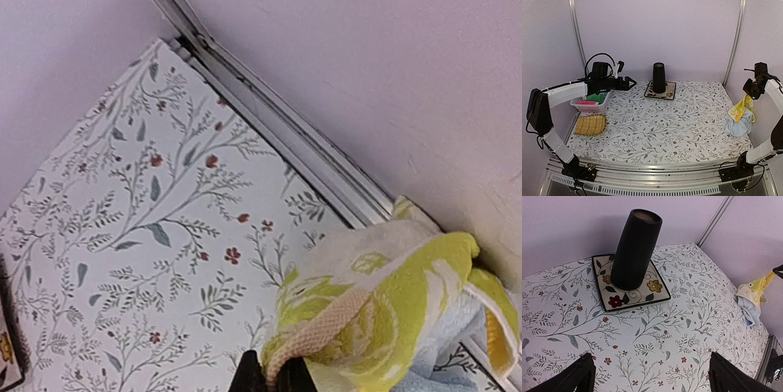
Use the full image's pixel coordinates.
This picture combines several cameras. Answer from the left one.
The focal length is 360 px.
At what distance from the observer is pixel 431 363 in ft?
0.800

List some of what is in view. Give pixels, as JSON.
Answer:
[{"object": "yellow-green towel", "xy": [393, 299]}]

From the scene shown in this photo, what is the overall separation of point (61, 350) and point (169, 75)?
388 millimetres

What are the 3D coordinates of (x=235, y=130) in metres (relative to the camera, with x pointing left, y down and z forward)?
(0.027, -0.070, 0.389)

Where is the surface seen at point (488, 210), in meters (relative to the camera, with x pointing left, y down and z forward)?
(-0.127, 0.010, 0.175)

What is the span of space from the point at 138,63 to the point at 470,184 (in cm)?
45.1

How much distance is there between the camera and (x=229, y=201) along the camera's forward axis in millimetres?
371

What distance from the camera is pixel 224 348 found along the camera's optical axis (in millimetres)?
334

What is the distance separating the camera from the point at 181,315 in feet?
1.169

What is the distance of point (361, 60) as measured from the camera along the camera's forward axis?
174 millimetres

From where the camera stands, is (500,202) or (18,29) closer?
(500,202)

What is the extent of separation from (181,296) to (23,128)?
0.323m

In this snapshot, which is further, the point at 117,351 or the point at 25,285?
the point at 25,285

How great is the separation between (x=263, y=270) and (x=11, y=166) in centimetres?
40.3

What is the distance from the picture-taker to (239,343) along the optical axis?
0.331 meters

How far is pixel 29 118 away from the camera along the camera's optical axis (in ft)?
1.381

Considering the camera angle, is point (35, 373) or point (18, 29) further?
point (35, 373)

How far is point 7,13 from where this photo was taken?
300 mm
